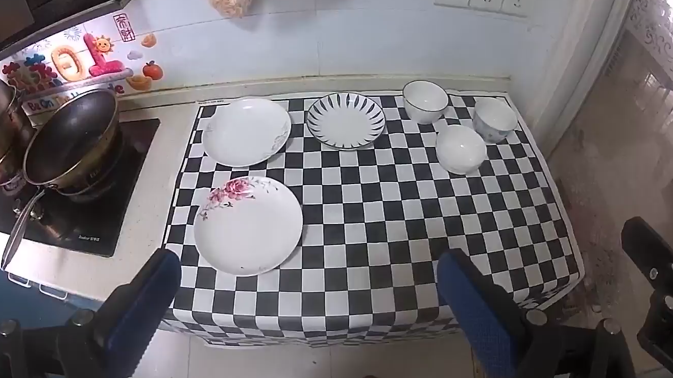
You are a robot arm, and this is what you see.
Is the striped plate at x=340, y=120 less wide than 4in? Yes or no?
No

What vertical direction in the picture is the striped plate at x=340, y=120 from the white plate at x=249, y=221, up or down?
Up

